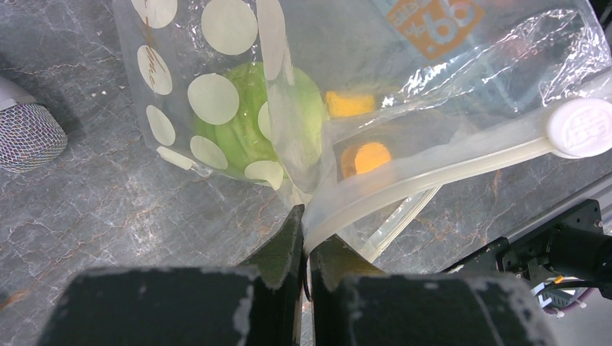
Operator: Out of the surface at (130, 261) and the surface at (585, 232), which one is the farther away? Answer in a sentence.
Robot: Of the surface at (130, 261) and the surface at (585, 232), the more distant from the viewpoint is the surface at (585, 232).
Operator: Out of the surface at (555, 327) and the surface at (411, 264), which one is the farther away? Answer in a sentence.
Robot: Of the surface at (555, 327) and the surface at (411, 264), the more distant from the viewpoint is the surface at (555, 327).
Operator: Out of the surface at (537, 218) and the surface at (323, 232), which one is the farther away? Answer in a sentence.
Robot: Of the surface at (537, 218) and the surface at (323, 232), the more distant from the viewpoint is the surface at (537, 218).
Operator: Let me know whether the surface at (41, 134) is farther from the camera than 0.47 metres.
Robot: No
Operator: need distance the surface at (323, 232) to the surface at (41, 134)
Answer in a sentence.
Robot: Measured point to point, the surface at (323, 232) and the surface at (41, 134) are 0.207 metres apart.
